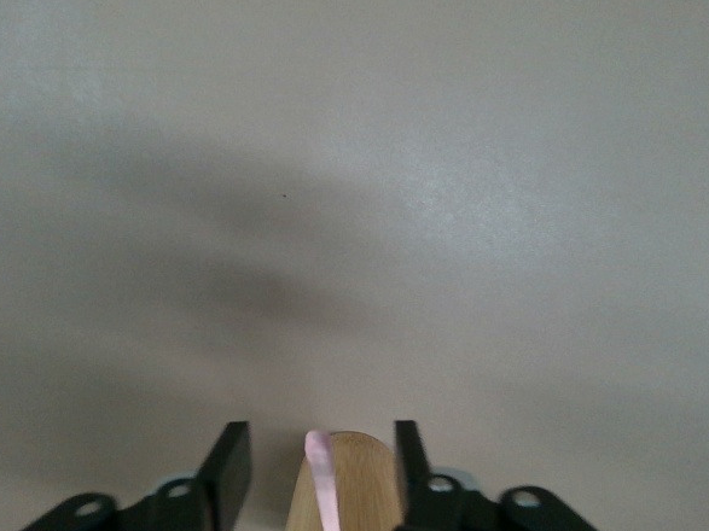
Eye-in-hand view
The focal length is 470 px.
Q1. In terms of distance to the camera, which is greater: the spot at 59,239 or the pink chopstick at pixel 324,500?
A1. The spot at 59,239

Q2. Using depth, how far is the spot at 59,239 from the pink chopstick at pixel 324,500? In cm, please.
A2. About 25.6cm

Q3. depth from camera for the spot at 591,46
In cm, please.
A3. About 30.3cm

